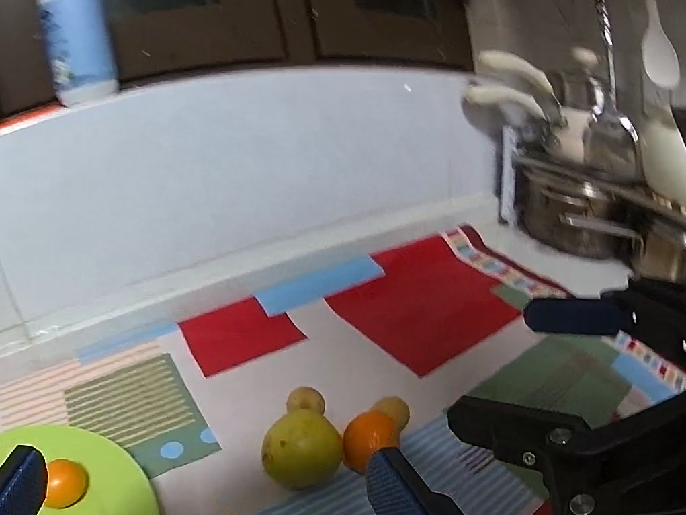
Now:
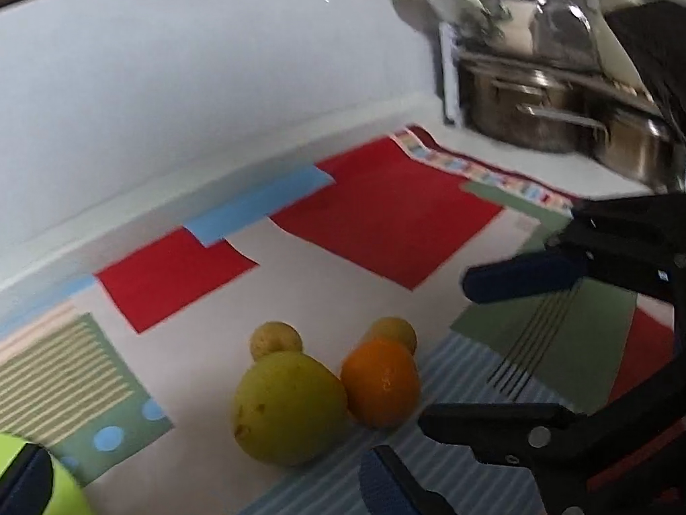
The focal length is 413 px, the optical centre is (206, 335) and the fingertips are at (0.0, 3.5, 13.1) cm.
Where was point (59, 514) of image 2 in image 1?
[128, 494]
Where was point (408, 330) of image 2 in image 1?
[404, 410]
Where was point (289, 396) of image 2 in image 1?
[303, 439]
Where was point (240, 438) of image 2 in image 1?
[265, 462]
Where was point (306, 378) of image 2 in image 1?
[317, 429]
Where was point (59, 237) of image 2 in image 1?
[154, 288]
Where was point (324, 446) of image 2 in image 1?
[323, 479]
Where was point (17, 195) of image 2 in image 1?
[126, 249]
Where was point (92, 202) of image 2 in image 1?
[185, 264]
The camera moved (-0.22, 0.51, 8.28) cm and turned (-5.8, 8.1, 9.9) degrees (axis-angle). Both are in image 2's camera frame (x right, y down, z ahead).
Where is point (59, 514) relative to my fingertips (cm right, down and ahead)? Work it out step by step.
In image 1: (128, 494)
Lens distortion: too large to triangulate
Depth ≈ 16.7 cm
Right of the camera ≈ -6.7 cm
Down from the camera ≈ 8.2 cm
From the fingertips = (right, down, depth) − fingertips = (-6.7, 8.2, 16.7) − (0.0, 3.5, 13.1) = (-6.7, 4.7, 3.6) cm
Would the fingertips close on that exact spot? no
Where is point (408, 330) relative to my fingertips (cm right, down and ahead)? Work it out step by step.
In image 1: (404, 410)
Lens distortion: too large to triangulate
Depth ≈ 19.9 cm
Right of the camera ≈ 10.6 cm
Down from the camera ≈ -0.2 cm
From the fingertips = (right, down, depth) − fingertips = (10.6, -0.2, 19.9) − (0.0, 3.5, 13.1) = (10.6, -3.7, 6.8) cm
Would the fingertips close on that exact spot? no
